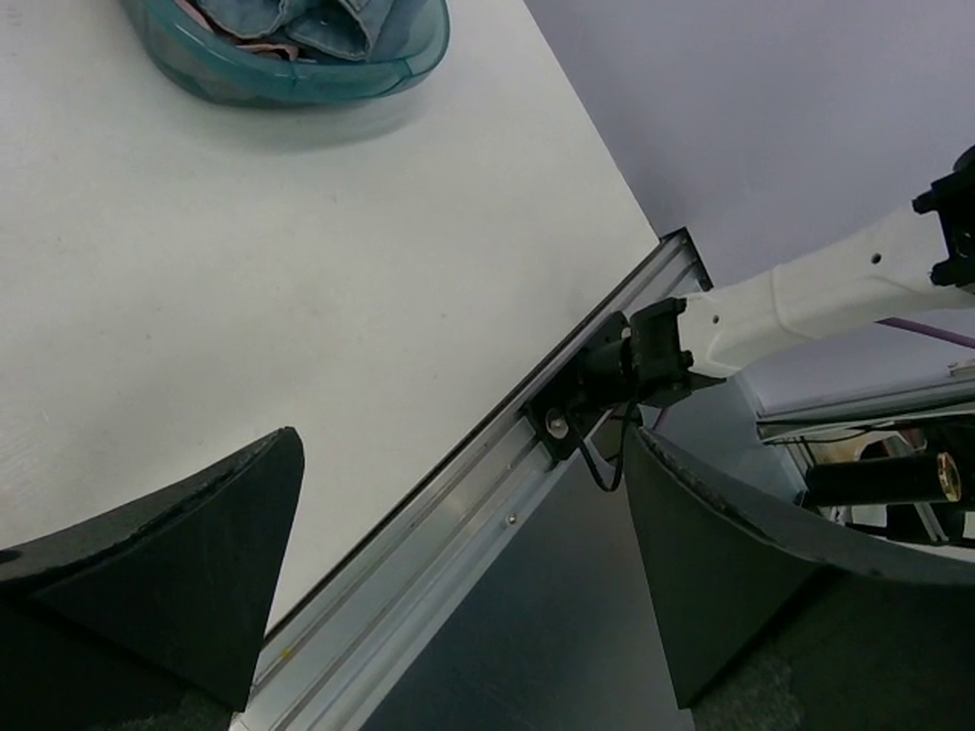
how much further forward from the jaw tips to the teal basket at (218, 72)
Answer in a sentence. The forward distance from the fingertips along the tool axis to the teal basket at (218, 72) is 291 millimeters.
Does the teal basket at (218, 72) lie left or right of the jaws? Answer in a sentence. Relative to my fingers, the teal basket at (218, 72) is on my left.
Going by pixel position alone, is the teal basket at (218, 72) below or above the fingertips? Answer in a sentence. In the picture, the teal basket at (218, 72) is above the fingertips.
